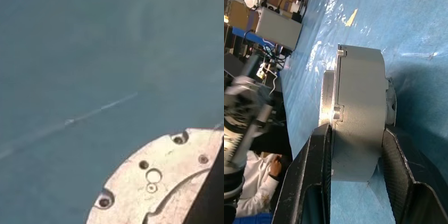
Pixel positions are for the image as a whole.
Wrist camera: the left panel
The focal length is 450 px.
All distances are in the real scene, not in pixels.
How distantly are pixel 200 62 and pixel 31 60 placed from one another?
0.128 metres

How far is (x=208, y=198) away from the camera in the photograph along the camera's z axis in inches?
2.87

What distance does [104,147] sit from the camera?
26.8 centimetres

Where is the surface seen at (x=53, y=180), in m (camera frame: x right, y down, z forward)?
(-0.028, 0.035, 0.246)

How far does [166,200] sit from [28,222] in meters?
0.099

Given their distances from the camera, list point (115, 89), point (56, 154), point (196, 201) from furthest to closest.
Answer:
point (115, 89) > point (56, 154) > point (196, 201)

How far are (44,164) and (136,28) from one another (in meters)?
0.187

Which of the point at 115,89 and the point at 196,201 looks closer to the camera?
the point at 196,201

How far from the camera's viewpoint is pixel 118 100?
0.309 metres

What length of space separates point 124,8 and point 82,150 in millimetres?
213

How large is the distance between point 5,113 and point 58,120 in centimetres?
3.4

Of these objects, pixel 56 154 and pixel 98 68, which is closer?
pixel 56 154

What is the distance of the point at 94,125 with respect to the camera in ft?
0.937

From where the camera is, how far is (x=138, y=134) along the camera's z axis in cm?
27.7

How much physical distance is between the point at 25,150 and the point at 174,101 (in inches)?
4.00

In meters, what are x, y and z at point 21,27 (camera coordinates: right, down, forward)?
(-0.073, -0.071, 0.398)

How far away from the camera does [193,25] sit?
0.410m

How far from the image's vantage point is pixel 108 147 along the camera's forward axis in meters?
0.268

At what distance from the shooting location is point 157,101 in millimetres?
308

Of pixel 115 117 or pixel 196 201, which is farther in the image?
pixel 115 117

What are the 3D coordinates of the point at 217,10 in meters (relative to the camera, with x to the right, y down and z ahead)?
(0.106, -0.103, 0.444)

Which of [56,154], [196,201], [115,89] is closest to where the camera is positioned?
[196,201]

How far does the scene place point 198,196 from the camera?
7.9 centimetres
